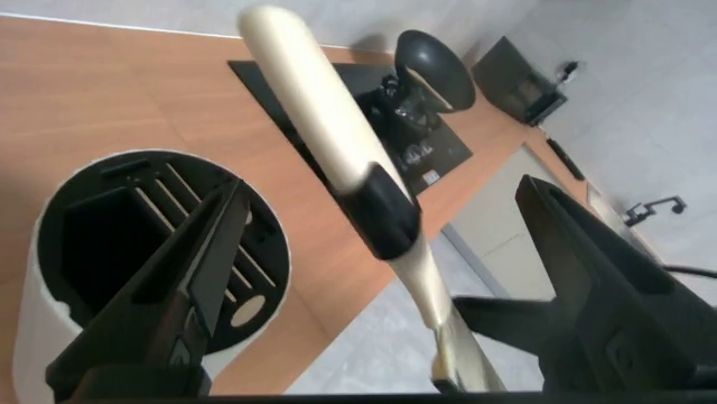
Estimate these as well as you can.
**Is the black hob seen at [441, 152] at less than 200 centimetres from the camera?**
Yes.

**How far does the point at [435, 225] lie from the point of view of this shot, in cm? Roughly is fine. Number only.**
74

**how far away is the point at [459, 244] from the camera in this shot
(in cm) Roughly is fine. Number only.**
200

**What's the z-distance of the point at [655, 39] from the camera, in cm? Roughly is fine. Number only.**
147

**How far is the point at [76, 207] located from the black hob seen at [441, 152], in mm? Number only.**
867

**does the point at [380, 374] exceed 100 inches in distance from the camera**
No.

